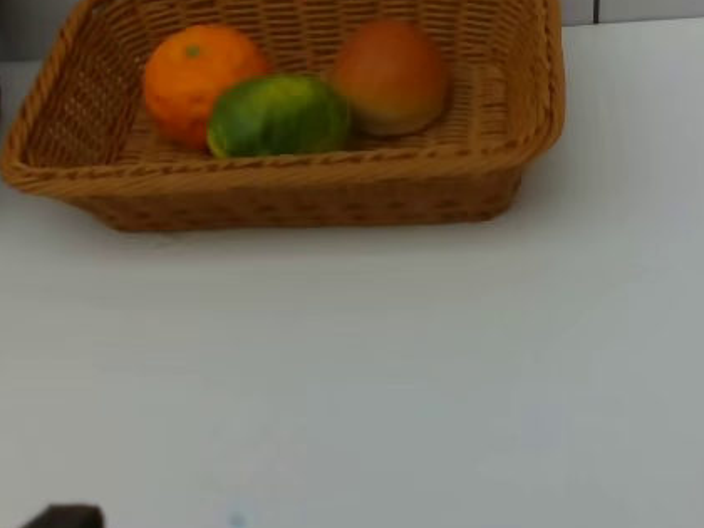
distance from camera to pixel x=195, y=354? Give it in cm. 47.1 cm
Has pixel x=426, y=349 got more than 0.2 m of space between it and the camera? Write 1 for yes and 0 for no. 1
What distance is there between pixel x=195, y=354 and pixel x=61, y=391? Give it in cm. 6.1 cm
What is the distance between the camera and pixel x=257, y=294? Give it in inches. 19.4 in
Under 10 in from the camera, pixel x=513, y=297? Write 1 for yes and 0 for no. 0
